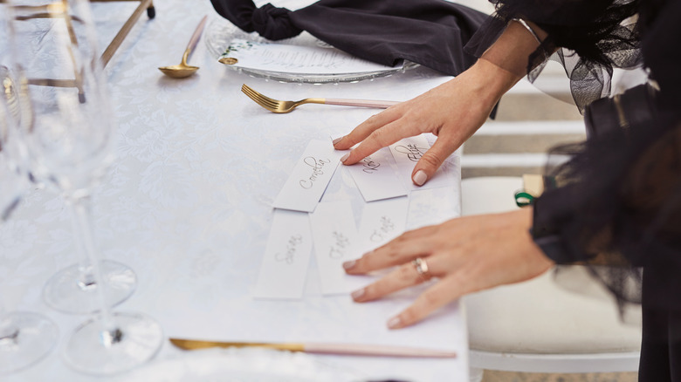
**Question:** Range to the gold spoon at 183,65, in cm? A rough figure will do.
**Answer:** ~114 cm

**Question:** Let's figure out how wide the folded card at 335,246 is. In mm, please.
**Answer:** ~42 mm

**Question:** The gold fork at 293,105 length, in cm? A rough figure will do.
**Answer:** ~18 cm

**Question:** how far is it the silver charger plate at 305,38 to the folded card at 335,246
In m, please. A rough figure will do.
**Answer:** ~0.42 m

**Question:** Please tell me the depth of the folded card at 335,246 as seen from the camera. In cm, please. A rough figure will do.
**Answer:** ~88 cm

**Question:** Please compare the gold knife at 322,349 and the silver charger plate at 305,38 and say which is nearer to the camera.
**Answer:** the gold knife

